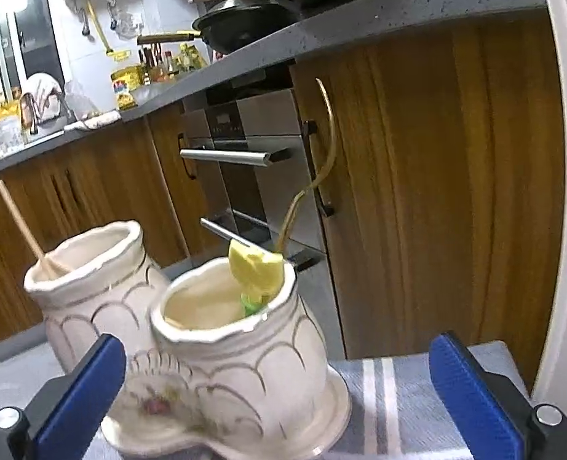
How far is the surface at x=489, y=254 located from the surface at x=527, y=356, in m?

The distance from the surface at x=489, y=254 to the surface at x=527, y=356 is 0.132 metres.

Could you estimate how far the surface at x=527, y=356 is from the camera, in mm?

The distance from the camera to the surface at x=527, y=356 is 348 millimetres.

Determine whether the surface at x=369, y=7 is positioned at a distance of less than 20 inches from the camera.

Yes

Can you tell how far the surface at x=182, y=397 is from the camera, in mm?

From the lens, the surface at x=182, y=397 is about 182 millimetres away.

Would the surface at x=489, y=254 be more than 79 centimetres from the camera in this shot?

No

